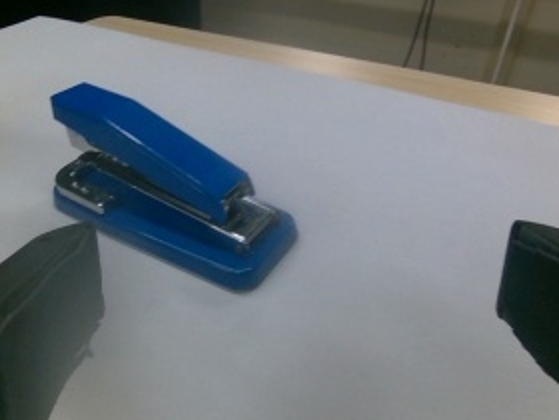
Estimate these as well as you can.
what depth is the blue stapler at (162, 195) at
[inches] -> Close to 8.1 inches.
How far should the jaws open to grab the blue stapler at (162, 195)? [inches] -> About 2.3 inches.
